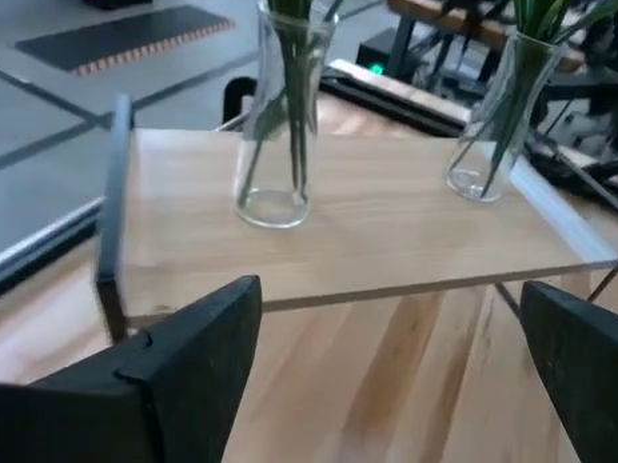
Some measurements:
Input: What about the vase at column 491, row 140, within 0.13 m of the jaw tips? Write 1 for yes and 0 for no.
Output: 0
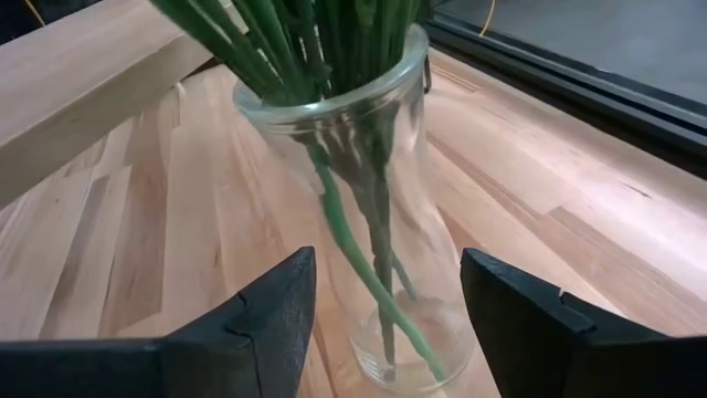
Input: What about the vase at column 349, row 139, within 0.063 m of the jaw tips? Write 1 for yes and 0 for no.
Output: 1
